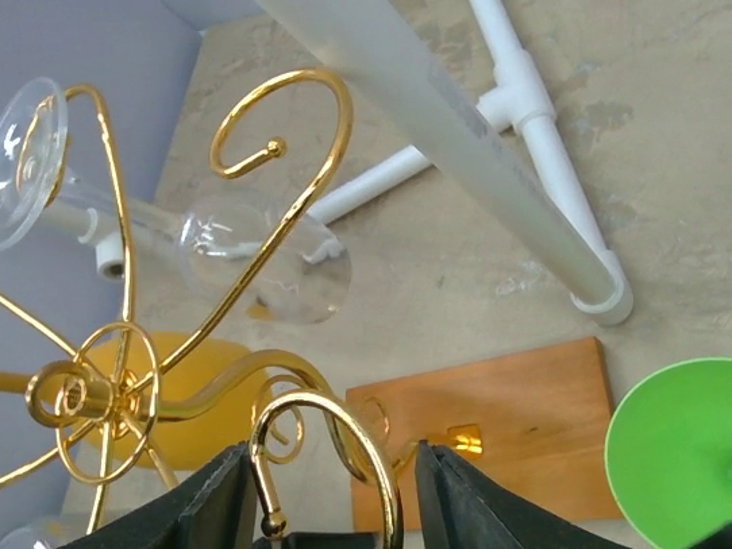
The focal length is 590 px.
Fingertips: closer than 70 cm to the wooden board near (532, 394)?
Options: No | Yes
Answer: Yes
